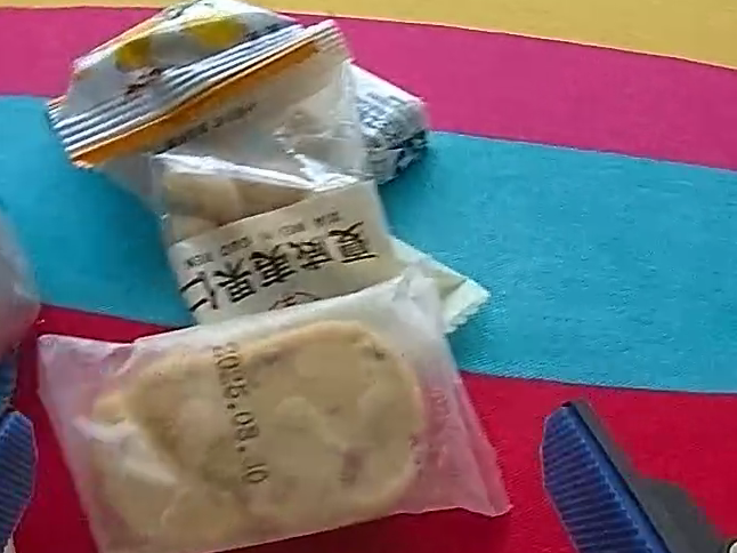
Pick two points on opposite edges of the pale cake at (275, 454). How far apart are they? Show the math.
Real span: about 4.0 cm
Edge pixels: (247, 318), (293, 537)
Apparent span = sqrt((293 - 247)^2 + (537 - 318)^2) = 224 px
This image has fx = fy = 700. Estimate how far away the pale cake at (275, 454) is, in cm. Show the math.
Distance = focal length * real span / apparent span = 700 * 4.0 / 224 = 12.5 cm
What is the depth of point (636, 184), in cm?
16.5
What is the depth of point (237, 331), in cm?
12.3
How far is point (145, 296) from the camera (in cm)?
16.0
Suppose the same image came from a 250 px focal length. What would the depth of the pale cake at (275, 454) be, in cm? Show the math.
Distance = focal length * real span / apparent span = 250 * 4.0 / 224 = 4.5 cm
